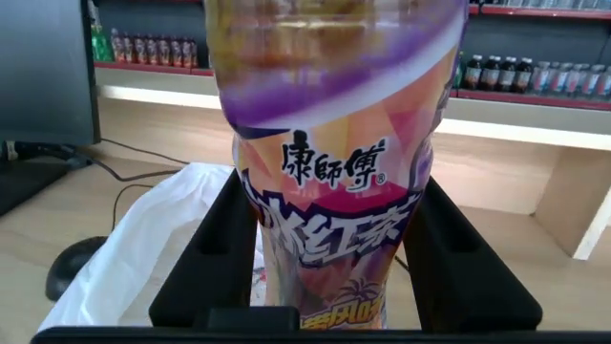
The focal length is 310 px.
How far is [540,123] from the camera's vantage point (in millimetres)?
393

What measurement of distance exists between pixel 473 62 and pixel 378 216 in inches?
73.37

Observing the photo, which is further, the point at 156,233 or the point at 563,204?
the point at 563,204

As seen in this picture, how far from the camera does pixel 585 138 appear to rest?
36.7cm

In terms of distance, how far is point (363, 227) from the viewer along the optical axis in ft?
0.277

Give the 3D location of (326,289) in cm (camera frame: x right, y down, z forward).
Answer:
(0.7, 3.6, 9.8)

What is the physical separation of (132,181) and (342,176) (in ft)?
1.876

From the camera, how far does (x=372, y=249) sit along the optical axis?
0.300 ft

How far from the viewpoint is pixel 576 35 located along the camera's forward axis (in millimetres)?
1623

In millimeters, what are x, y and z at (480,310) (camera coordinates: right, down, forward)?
(38, 29, 66)

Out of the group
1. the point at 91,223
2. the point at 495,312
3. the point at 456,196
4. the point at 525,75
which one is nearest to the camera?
the point at 495,312

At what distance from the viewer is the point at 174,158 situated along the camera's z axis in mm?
605

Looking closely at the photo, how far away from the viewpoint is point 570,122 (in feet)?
1.336

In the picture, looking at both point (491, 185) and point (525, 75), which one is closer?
point (491, 185)

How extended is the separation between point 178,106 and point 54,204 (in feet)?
0.799

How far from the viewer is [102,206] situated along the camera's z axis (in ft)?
1.588

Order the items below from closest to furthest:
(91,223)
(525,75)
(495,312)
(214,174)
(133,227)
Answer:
(495,312), (133,227), (214,174), (91,223), (525,75)

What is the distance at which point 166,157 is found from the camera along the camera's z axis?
1.988 feet

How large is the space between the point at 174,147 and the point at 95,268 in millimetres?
365

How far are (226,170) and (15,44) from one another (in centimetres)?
32.9

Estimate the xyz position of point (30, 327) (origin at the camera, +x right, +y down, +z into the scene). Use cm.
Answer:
(-26.0, 14.6, 30.2)

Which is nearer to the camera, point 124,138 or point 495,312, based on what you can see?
point 495,312

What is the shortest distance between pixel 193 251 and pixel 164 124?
56.0 centimetres
